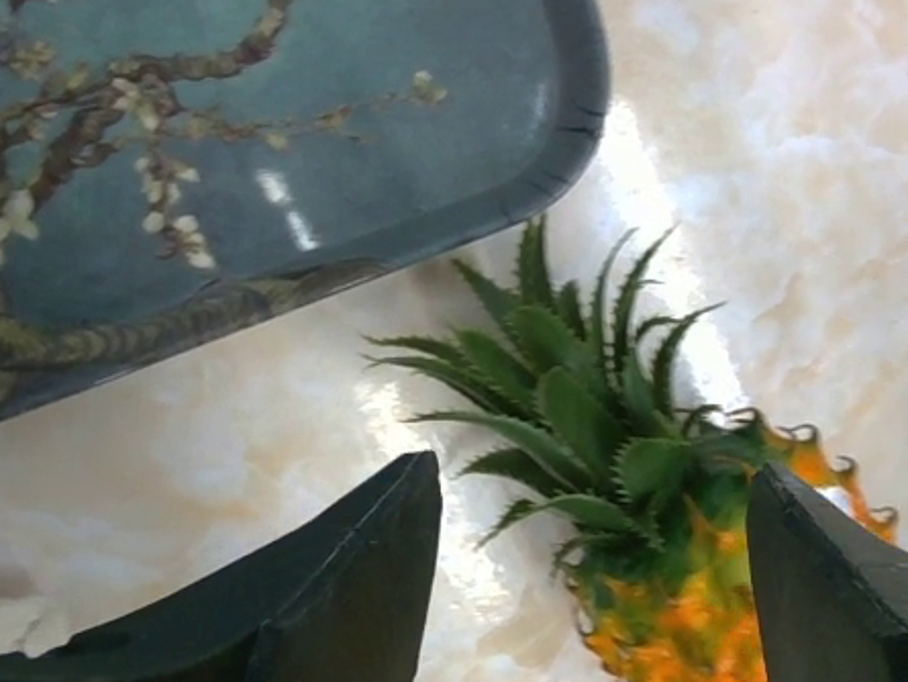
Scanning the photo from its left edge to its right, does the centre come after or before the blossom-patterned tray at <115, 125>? after
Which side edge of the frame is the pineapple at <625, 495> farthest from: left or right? left
